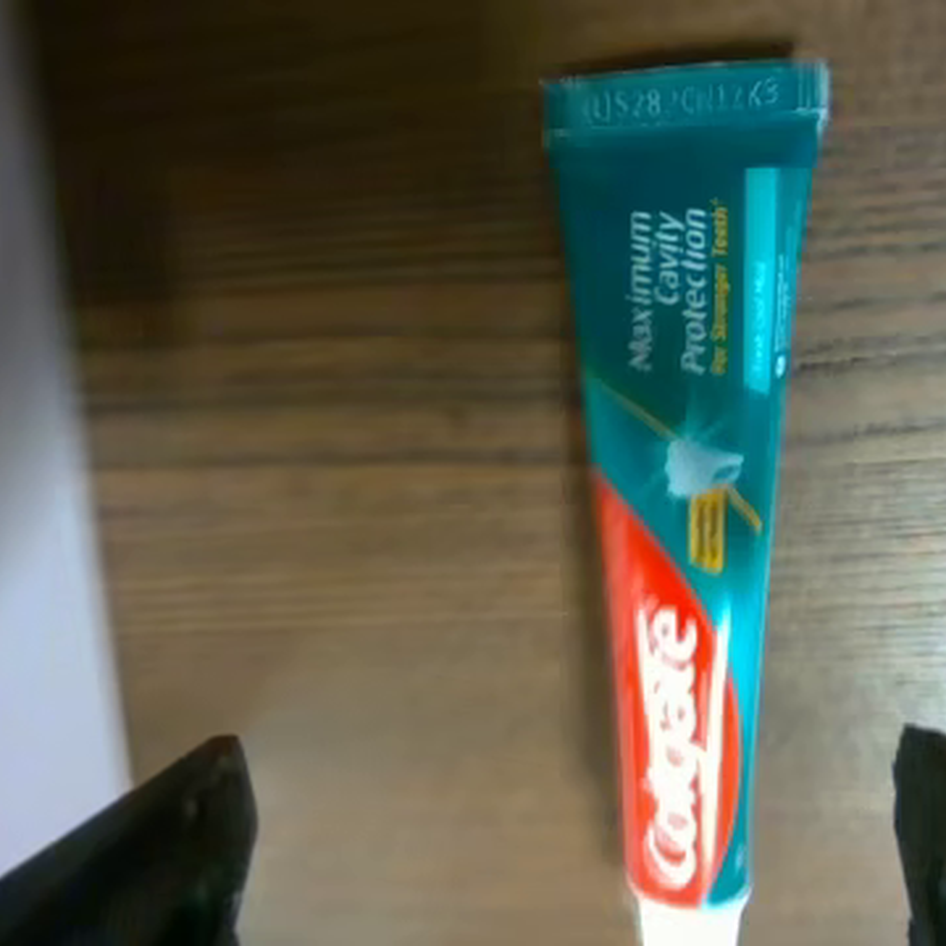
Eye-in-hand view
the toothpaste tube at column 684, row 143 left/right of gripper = right
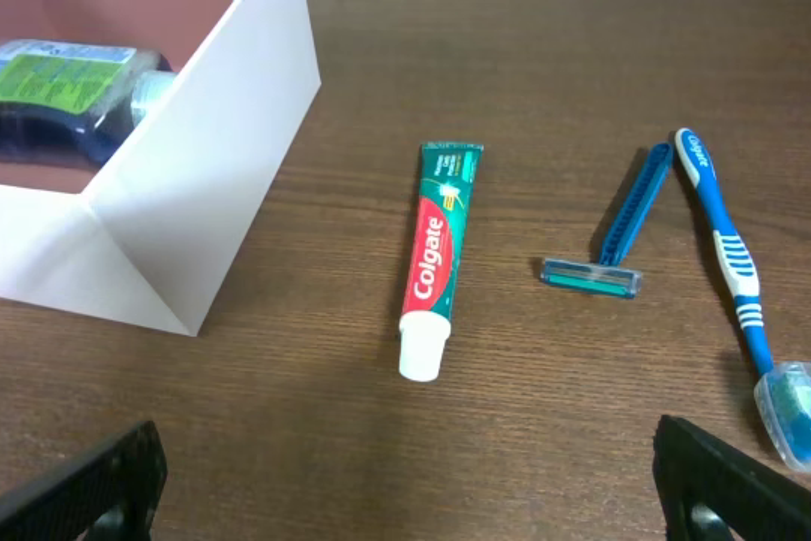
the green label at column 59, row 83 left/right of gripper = left
